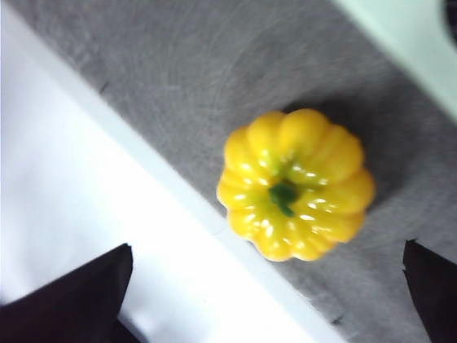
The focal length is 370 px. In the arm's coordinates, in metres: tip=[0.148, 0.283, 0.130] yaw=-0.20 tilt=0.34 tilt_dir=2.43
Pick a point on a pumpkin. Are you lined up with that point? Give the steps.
Pumpkin: at (296, 186)
Where the gripper would land: (303, 204)
Offset right in the picture ≈ -0.004 m
Offset up in the picture ≈ 0.008 m
Picture right, in the arm's axes = (cos(yaw), sin(yaw)) = (cos(-0.20), sin(-0.20)) = (0.980, -0.199)
Picture up, in the arm's axes = (-sin(yaw), cos(yaw)) = (0.199, 0.980)
Move = offset right × picture right + offset up × picture up = -0.004 × (0.980, -0.199) + 0.008 × (0.199, 0.980) = (-0.002, 0.009) m
Goal = tip + move = (0.148, 0.283) + (-0.002, 0.009) = (0.146, 0.292) m
Distance to move = √((-0.002)² + 0.009²) = 0.009 m
Lined up (within 0.02 m)? 0.009 < 0.02, so yes
